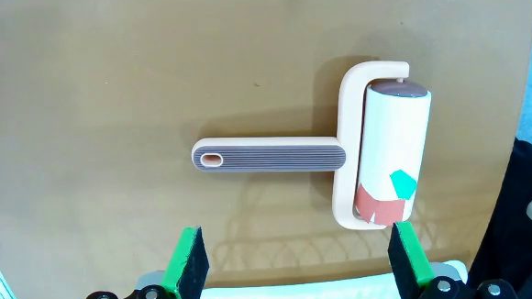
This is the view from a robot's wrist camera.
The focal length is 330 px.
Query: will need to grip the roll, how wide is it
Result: around 4.7 centimetres
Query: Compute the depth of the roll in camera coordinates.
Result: around 21.9 centimetres
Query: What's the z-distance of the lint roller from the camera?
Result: around 23.5 centimetres
